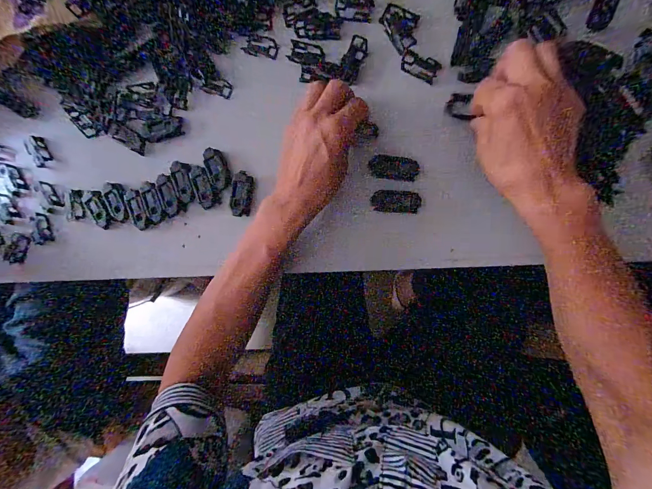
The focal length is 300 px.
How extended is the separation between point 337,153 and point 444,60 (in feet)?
0.53

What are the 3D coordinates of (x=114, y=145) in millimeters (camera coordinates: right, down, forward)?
(-266, -124, 380)

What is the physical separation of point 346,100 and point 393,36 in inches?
4.37

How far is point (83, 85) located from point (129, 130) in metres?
0.08

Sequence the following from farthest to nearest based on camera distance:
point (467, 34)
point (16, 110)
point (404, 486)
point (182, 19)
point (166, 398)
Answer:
point (16, 110) → point (182, 19) → point (467, 34) → point (166, 398) → point (404, 486)

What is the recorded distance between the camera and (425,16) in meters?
0.32

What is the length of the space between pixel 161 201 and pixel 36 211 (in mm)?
185

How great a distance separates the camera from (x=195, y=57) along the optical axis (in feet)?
1.17

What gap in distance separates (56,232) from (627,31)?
0.67 meters

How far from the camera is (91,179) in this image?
38.6cm

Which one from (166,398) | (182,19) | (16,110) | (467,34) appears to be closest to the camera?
(166,398)

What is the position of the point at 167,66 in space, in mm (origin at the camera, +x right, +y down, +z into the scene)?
(-191, -215, 364)

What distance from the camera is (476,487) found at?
22.6 cm

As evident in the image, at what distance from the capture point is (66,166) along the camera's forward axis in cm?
39.8

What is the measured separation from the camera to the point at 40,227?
1.299 feet

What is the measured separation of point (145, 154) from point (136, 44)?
13.1 centimetres

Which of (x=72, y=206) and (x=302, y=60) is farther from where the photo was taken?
(x=72, y=206)

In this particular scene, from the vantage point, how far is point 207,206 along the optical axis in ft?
1.17

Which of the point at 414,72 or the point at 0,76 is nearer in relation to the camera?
the point at 414,72

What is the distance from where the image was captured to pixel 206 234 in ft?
1.19

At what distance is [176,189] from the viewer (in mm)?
358

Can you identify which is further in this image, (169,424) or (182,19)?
(182,19)

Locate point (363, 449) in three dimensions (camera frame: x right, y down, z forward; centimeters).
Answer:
(3.2, 17.1, 25.5)
